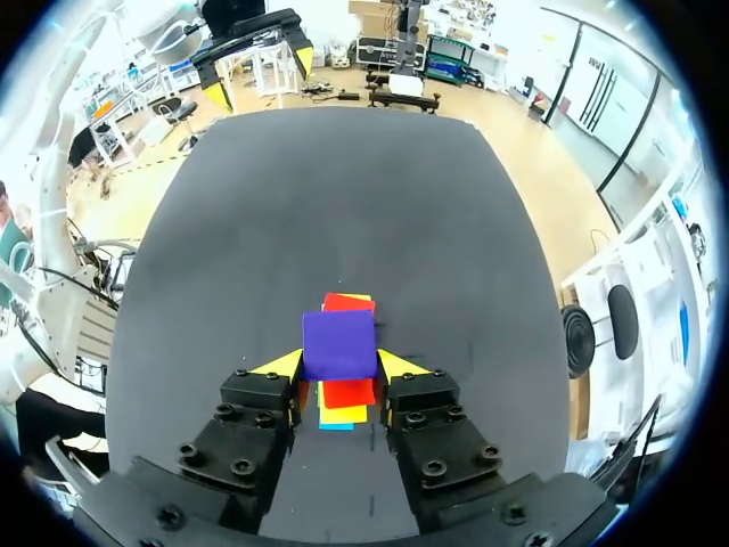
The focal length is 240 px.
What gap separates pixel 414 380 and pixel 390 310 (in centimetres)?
18.7

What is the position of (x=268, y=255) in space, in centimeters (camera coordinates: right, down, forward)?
(-10.1, -1.2, 29.0)

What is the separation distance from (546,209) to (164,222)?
2270mm

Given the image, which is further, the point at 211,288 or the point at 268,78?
the point at 268,78

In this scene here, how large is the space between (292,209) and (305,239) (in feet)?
0.19

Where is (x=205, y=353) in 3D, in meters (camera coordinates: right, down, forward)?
(-0.164, 0.101, 0.227)

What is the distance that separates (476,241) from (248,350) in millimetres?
325

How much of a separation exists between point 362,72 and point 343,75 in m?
0.33

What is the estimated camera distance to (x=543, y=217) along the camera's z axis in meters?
1.40

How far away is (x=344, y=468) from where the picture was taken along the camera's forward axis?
0.580 feet

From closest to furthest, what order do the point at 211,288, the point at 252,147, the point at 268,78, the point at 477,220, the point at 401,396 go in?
the point at 401,396, the point at 211,288, the point at 477,220, the point at 252,147, the point at 268,78

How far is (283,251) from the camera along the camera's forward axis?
0.29m

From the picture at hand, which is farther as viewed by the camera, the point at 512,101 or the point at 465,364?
the point at 512,101

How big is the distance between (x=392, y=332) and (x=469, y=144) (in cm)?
44.3

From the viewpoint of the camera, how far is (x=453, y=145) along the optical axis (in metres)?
0.42

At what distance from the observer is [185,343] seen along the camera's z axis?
230 millimetres

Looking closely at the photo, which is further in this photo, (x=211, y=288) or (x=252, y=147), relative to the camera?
(x=252, y=147)

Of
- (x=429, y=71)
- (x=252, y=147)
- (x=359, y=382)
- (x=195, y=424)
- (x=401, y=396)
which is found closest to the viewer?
(x=401, y=396)

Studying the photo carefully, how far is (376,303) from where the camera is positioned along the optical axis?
0.26m

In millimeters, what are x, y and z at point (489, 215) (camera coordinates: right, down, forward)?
(224, -80, 333)

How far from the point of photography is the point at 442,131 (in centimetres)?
44.7

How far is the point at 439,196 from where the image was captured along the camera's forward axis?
34.7 centimetres

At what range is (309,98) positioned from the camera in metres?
2.12
